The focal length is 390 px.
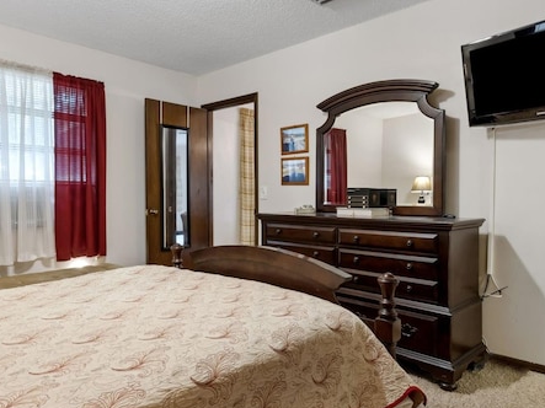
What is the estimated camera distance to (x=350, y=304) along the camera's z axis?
2884mm

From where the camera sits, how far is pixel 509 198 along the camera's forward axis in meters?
2.77

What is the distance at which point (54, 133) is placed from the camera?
359 cm

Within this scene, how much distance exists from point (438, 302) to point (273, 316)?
58.9 inches

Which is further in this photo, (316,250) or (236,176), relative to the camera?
(236,176)

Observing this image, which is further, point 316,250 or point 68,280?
point 316,250

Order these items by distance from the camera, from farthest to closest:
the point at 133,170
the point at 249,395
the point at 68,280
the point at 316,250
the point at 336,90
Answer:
the point at 133,170 > the point at 336,90 > the point at 316,250 > the point at 68,280 > the point at 249,395

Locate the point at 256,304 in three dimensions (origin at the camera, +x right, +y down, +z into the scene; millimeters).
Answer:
(-64, 394, 1561)

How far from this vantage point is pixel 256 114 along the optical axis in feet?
14.3

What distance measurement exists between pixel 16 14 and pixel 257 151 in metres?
2.50

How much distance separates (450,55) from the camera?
2.98 m

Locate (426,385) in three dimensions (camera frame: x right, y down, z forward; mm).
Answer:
(951, 1121, 2493)

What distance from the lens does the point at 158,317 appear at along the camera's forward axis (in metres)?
1.44

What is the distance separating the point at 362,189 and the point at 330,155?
1.77 feet

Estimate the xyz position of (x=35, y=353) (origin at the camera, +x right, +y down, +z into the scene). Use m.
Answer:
(-0.69, 0.43, 1.14)

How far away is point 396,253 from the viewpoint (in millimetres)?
2658

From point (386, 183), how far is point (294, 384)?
89.6 inches

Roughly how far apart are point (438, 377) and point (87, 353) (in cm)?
213

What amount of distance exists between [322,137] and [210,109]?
176 cm

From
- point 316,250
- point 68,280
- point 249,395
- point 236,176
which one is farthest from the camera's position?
point 236,176

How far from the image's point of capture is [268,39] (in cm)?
381

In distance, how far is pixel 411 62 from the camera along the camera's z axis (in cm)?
318
